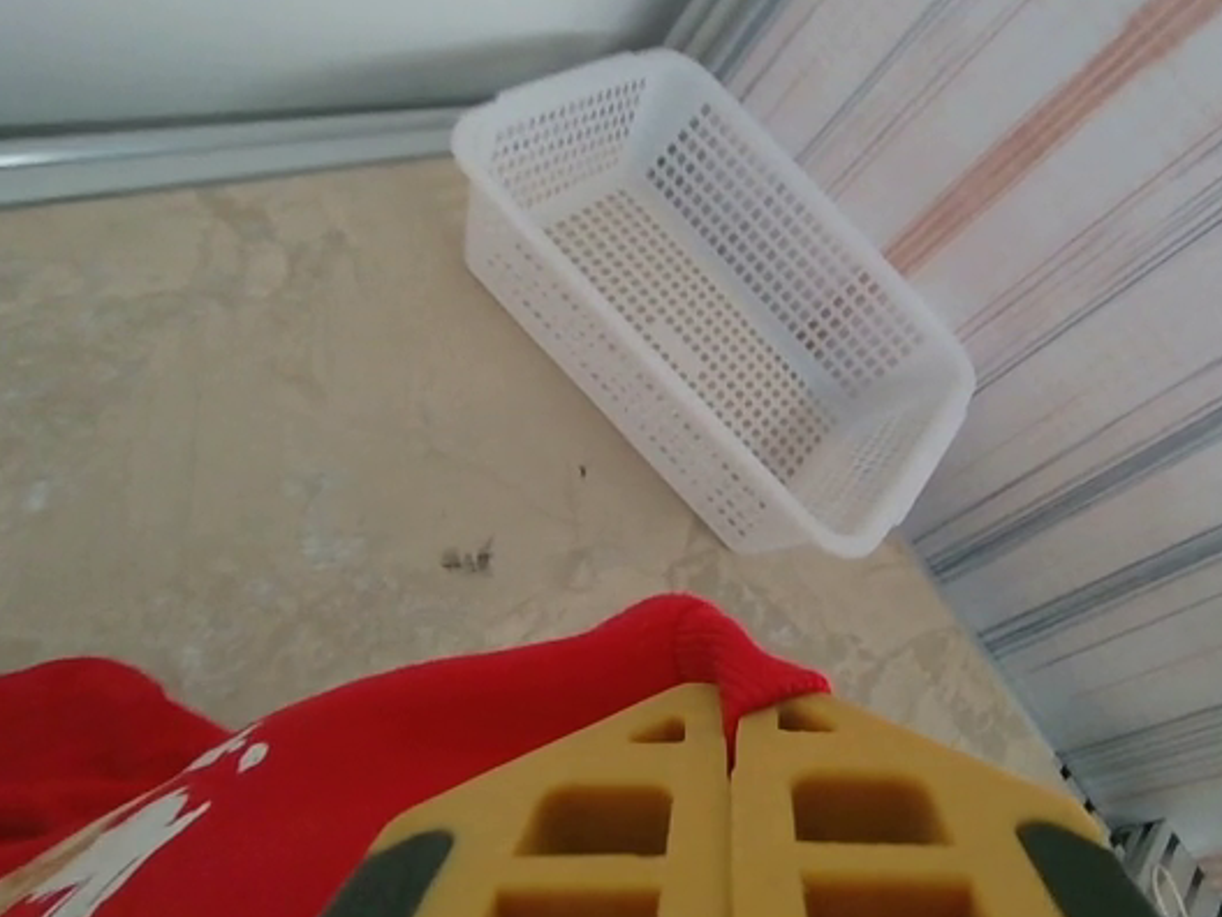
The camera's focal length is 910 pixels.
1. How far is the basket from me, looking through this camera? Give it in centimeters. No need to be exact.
That's 72cm.
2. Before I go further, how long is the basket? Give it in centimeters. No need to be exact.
Around 35cm, longest side.
